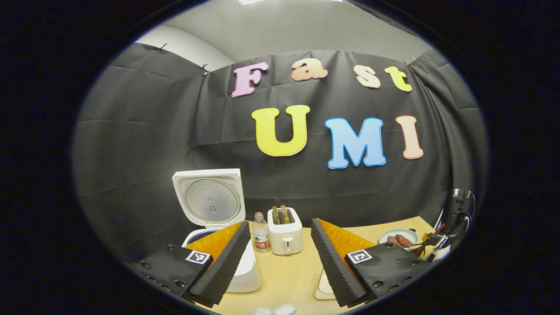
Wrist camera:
> Depth estimate for the point at 237,195, please.
around 45.9 centimeters
> Depth estimate for the point at 243,135, please.
around 87.0 centimeters
> Depth estimate for the point at 366,103, please.
around 68.1 centimeters
> Depth estimate for the point at 295,74, please.
around 80.8 centimeters
> Depth estimate for the point at 337,138, please.
around 73.1 centimeters
